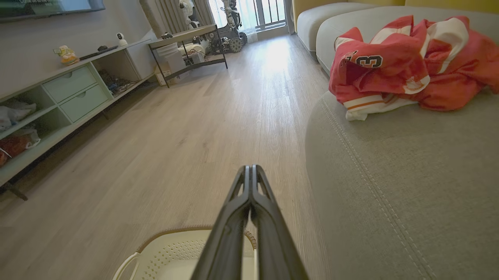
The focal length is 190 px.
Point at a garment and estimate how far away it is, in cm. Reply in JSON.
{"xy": [427, 63], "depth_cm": 23.0}
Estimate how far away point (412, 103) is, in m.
0.292
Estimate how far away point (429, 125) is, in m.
0.254
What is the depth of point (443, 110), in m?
0.259
